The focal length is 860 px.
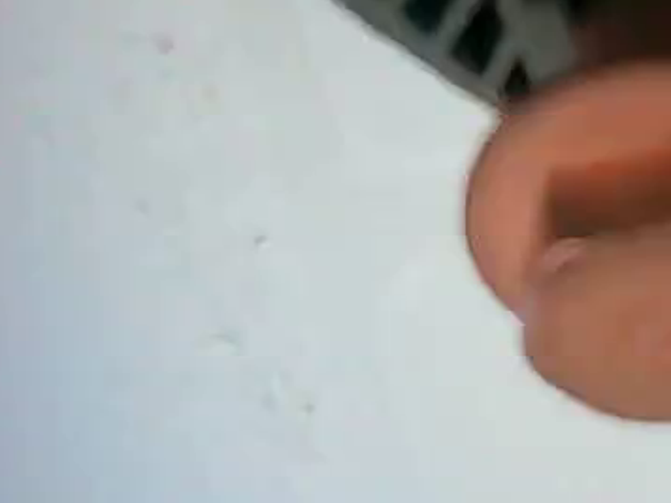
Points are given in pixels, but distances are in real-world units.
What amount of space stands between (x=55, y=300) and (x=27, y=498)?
48 mm

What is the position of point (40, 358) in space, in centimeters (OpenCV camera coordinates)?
(-7.1, 2.6, 21.6)

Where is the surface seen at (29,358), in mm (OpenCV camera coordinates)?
(-74, 26, 215)

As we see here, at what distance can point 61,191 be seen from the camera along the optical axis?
0.740ft

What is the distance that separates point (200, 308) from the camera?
0.233 metres

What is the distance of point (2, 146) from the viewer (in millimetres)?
223

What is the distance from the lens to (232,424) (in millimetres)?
230

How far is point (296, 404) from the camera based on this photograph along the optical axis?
238mm

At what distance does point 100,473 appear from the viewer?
0.709 ft

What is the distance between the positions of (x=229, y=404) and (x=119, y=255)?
0.048 metres

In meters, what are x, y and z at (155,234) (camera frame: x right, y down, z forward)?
(-0.047, -0.004, 0.232)

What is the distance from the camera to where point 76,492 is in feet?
0.700

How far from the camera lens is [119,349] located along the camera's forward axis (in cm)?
22.3

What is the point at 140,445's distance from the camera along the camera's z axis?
0.221m
